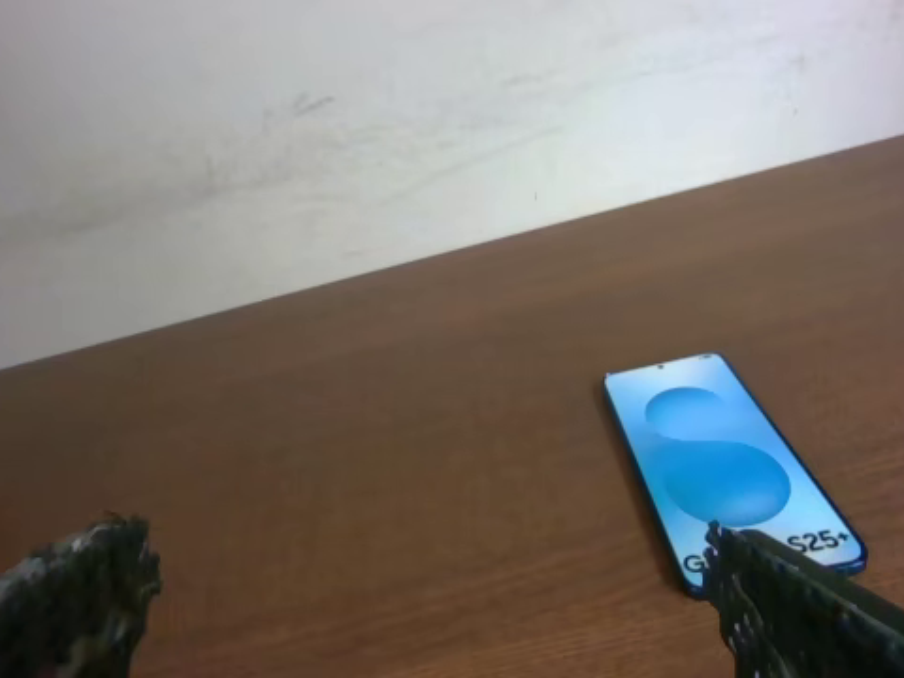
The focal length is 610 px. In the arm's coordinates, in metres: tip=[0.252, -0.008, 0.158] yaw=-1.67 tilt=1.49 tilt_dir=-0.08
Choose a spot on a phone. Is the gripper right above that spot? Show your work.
Phone: pixel (726, 473)
Going straight down, the gripper lands: below the picture
Gap right in the picture ≈ 0.103 m
Gap up in the picture ≈ 0.162 m
Picture right, in the arm's axes = (cos(yaw), sin(yaw)) = (cos(-1.67), sin(-1.67)) = (-0.099, -0.995)
Picture up, in the arm's axes = (-sin(yaw), cos(yaw)) = (0.995, -0.099)
Move = gap right · picture right + gap up · picture up = 0.103 · (-0.099, -0.995) + 0.162 · (0.995, -0.099) = (0.151, -0.119) m
Goal = tip + move = (0.252, -0.008) + (0.151, -0.119) = (0.403, -0.127) m
Distance to move = √(0.151² + (-0.119)²) = 0.192 m
Lined up (within 0.02 m)? 0.192 ≥ 0.02, so no
